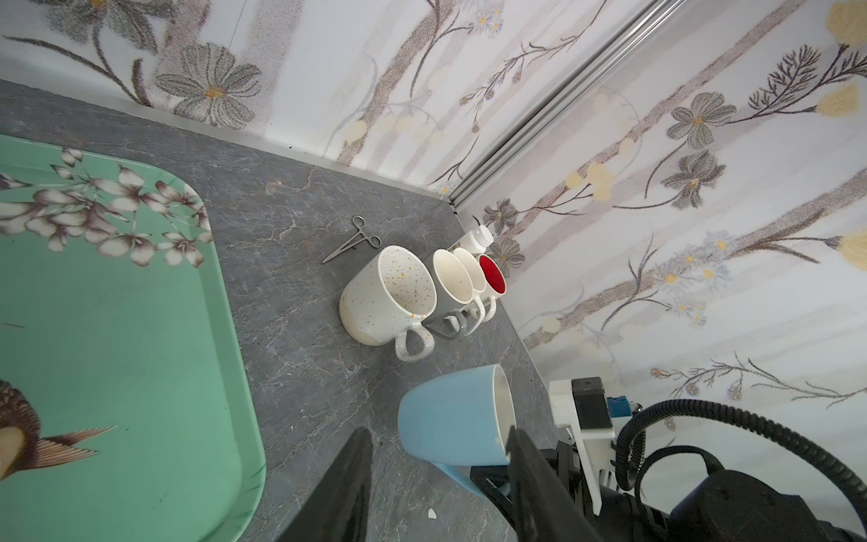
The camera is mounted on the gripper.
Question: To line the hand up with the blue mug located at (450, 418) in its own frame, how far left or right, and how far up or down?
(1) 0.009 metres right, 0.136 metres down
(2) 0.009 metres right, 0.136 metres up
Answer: 1

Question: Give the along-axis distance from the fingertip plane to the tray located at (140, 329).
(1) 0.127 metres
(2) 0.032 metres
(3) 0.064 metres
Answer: 1

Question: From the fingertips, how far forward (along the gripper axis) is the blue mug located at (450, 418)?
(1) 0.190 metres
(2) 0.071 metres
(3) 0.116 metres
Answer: 3

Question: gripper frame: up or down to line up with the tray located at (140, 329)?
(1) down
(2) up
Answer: 1

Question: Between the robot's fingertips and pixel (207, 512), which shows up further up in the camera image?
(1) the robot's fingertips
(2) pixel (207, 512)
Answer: 1

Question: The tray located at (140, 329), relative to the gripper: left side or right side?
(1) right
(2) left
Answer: 2

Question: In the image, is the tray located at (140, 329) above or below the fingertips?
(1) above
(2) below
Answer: 1

